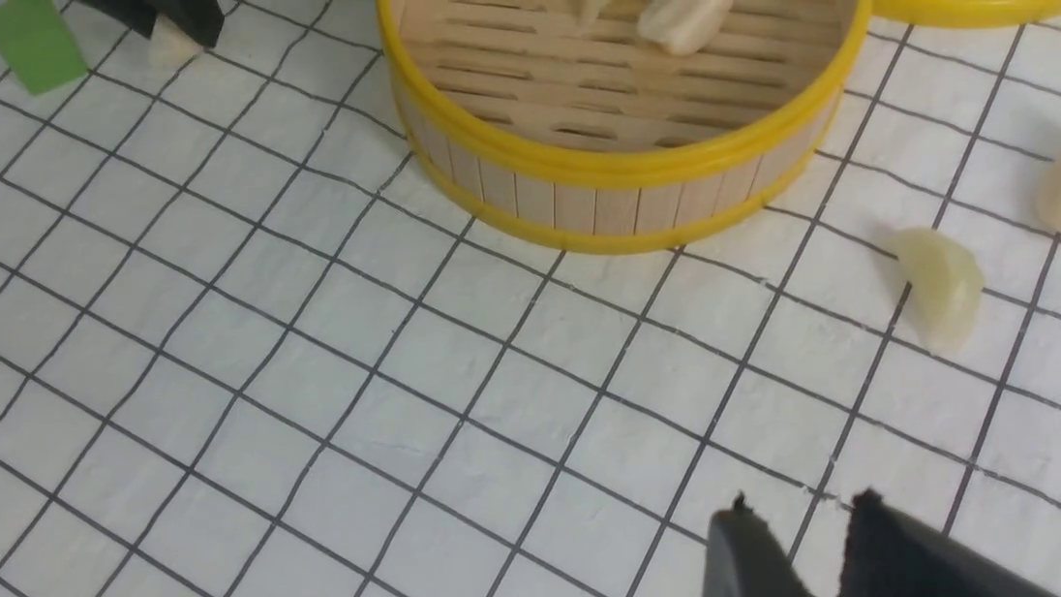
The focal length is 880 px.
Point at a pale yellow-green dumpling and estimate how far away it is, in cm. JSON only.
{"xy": [942, 272], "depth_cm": 37.6}
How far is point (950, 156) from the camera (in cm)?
42.1
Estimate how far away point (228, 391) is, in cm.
41.0
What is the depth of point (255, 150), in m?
0.466
